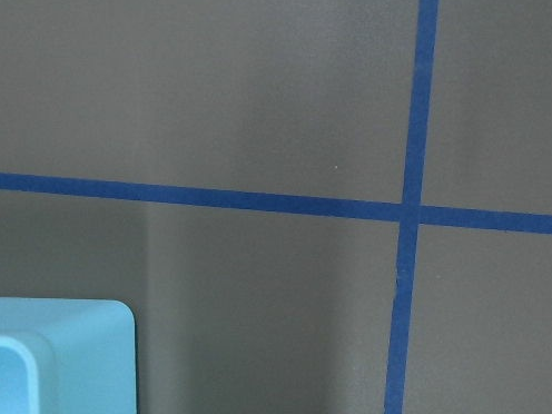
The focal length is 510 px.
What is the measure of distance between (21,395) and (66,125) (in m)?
0.16

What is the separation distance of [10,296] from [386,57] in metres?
0.26

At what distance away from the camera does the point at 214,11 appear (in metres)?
0.29

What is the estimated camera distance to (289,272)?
11.40 inches

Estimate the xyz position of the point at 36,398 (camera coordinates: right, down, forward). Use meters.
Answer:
(-0.092, 0.074, 0.204)

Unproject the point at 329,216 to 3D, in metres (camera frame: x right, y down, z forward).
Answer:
(0.030, 0.005, 0.284)

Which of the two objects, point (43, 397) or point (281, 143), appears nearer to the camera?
point (43, 397)

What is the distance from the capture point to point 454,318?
0.28 metres

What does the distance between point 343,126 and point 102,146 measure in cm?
13.9

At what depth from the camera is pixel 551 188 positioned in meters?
0.26

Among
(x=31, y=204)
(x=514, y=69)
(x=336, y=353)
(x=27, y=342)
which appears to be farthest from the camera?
(x=31, y=204)

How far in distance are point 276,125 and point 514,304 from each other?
0.530 feet

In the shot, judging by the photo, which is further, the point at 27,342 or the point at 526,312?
the point at 526,312

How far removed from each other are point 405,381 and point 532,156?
0.459 feet

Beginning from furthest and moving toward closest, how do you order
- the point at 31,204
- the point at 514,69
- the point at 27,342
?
1. the point at 31,204
2. the point at 514,69
3. the point at 27,342

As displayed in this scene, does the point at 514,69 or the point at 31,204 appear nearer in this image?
the point at 514,69

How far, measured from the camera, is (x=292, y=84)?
0.28 m

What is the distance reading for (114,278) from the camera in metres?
0.31

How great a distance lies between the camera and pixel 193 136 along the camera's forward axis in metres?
0.29

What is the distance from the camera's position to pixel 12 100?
0.31 meters

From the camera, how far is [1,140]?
0.31 meters

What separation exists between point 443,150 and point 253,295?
132 mm

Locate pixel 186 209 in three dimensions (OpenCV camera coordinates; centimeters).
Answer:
(-5.1, 0.2, 29.7)
